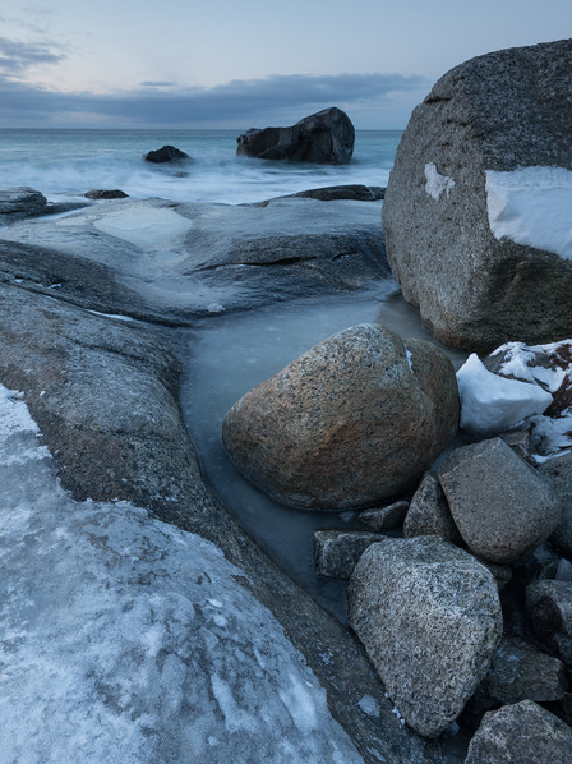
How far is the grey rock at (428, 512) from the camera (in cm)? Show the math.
Edges: (429, 472), (429, 535)
Actual span: about 24.9 cm
Span in pixels = 535 - 472 = 63 px
Focal length: about 600 px
Distance from the camera = focal length * actual span / span in pixels = 600 * 24.9 / 63 = 237.1 cm
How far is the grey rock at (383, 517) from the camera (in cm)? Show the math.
Edges: (358, 520), (408, 506)
Actual span: about 21.9 cm
Span in pixels = sqrt((408 - 358)^2 + (520 - 506)^2) = 52 px
Distance from the camera = focal length * actual span / span in pixels = 600 * 21.9 / 52 = 252.7 cm
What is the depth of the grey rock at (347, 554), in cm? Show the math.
Edges: (312, 536), (386, 536)
Actual span: about 28.5 cm
Span in pixels = 386 - 312 = 74 px
Distance from the camera = focal length * actual span / span in pixels = 600 * 28.5 / 74 = 231.1 cm
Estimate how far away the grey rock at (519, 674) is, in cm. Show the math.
Edges: (483, 683), (566, 683)
Actual span: about 25.3 cm
Span in pixels = 566 - 483 = 83 px
Distance from the camera = focal length * actual span / span in pixels = 600 * 25.3 / 83 = 182.9 cm
